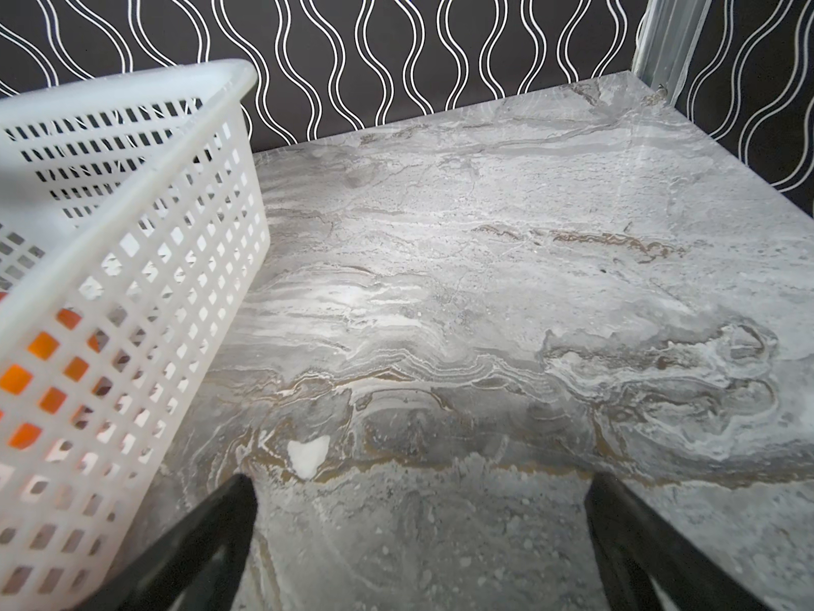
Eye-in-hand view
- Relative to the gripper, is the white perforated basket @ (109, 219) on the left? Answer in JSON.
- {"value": true}
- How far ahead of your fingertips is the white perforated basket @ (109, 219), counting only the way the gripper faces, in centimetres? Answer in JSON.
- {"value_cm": 5.2}
